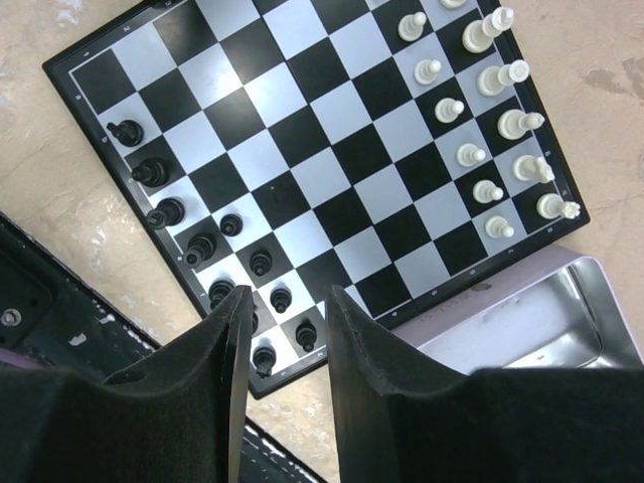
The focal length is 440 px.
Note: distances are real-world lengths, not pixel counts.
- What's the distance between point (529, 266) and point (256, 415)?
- 9.4 in
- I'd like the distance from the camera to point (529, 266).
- 12.6 in
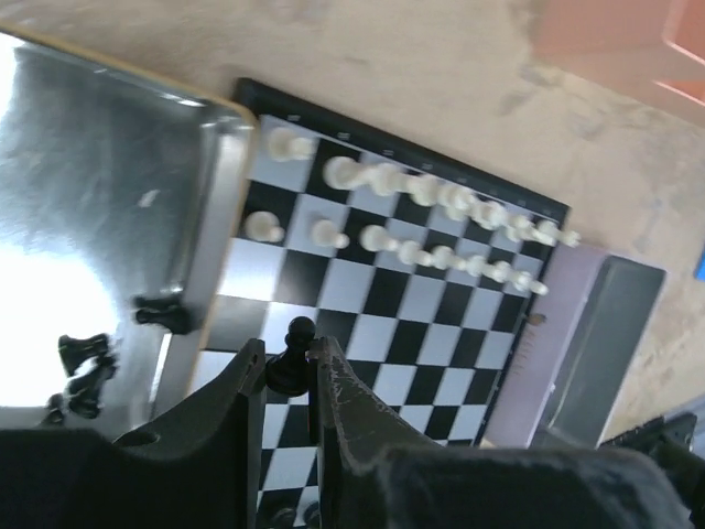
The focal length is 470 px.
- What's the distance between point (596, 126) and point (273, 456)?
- 14.1 in
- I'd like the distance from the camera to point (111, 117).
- 8.2 in
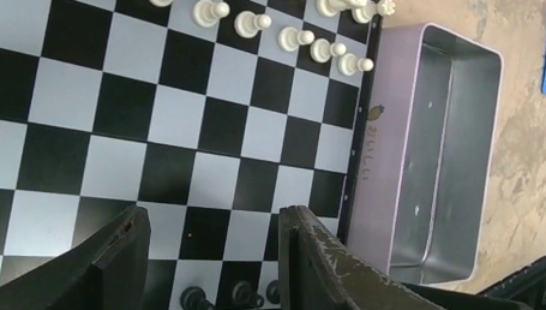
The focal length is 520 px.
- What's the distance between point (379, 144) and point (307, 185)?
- 2.6 in
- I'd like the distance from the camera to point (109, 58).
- 10.3 in
